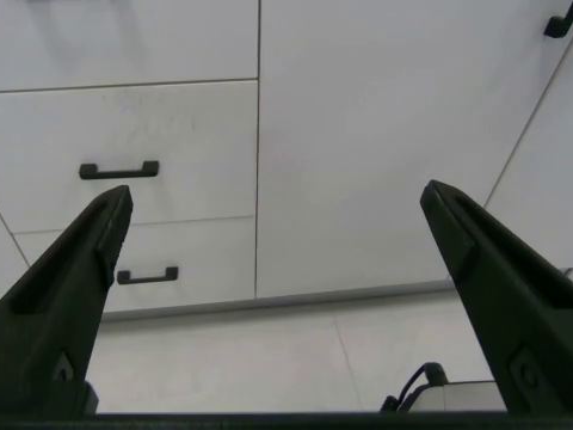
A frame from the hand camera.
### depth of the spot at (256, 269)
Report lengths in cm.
69.1 cm

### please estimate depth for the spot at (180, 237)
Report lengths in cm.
60.8 cm

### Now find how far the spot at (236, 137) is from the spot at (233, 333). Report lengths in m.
0.447 m

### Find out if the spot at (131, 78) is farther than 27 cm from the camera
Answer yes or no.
yes

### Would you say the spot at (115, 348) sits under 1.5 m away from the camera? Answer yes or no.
yes

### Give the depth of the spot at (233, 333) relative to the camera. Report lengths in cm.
79.5 cm

